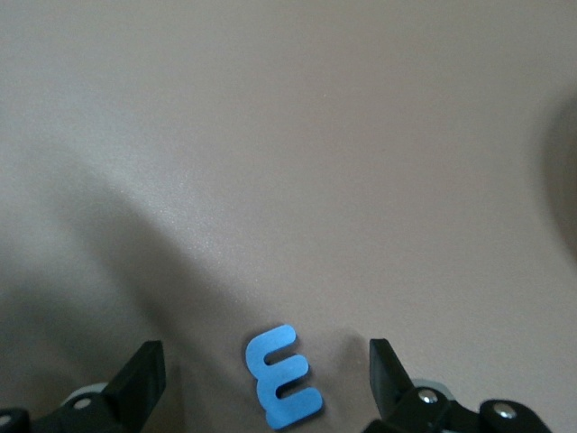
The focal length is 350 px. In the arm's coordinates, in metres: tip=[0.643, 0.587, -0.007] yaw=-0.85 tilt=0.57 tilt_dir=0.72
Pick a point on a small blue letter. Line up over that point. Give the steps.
Small blue letter: at (285, 410)
Spot straight below the gripper: (267, 344)
Offset right in the picture ≈ 0.008 m
Offset up in the picture ≈ -0.027 m
Picture right, in the arm's axes = (cos(yaw), sin(yaw)) = (cos(-0.85), sin(-0.85)) = (0.660, -0.751)
Picture up, in the arm's axes = (-sin(yaw), cos(yaw)) = (0.751, 0.660)
Move = offset right × picture right + offset up × picture up = 0.008 × (0.660, -0.751) + (-0.027) × (0.751, 0.660) = (-0.015, -0.024) m
New position = tip + move = (0.643, 0.587) + (-0.015, -0.024) = (0.628, 0.563) m
Length of the move = √((-0.015)² + (-0.024)²) = 0.028 m
Lined up before the move (within 0.02 m)? 0.028 ≥ 0.02, so no
